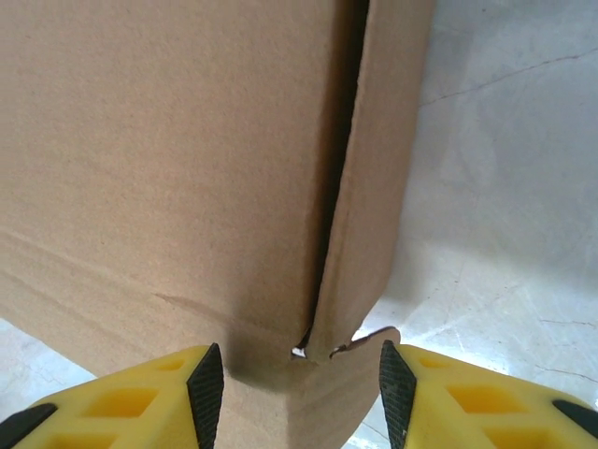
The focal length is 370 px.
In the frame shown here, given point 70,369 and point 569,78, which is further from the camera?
point 70,369

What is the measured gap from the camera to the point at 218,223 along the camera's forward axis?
0.092 m

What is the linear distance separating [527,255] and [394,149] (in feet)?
0.166

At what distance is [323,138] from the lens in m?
0.073

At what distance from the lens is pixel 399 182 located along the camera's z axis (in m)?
0.112

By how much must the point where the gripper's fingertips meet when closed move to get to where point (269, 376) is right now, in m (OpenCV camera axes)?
(-0.008, 0.003, 0.001)

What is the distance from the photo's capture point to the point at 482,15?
0.098 meters

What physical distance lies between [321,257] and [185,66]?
5.6cm

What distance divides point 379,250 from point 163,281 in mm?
65

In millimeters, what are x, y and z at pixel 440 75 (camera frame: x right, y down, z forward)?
(42, -44, 106)

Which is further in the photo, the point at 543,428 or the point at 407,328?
the point at 407,328

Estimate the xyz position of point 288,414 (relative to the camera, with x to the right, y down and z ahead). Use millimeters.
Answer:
(-2, 48, 94)

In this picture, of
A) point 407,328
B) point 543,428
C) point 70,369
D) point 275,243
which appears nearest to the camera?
point 543,428

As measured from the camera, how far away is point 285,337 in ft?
0.290

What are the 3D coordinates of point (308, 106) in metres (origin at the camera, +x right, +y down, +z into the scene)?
(0.003, -0.024, 0.072)

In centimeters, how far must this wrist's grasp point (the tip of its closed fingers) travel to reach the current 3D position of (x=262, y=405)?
1.7

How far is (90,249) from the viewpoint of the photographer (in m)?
0.128

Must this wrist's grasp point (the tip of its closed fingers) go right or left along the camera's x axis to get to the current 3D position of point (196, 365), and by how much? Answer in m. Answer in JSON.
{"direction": "left", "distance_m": 0.022}

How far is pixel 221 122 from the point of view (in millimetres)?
85

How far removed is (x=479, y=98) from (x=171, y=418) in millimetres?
108

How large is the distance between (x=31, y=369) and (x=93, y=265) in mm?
274

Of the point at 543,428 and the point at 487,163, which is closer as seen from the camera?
the point at 543,428

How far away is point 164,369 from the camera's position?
0.076 m

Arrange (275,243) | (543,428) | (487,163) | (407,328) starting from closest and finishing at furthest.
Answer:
(543,428), (275,243), (487,163), (407,328)

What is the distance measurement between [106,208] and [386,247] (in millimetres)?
90

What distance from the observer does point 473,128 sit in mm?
105

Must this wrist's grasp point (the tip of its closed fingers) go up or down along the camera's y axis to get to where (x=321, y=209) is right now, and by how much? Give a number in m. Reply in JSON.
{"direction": "up", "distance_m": 0.039}
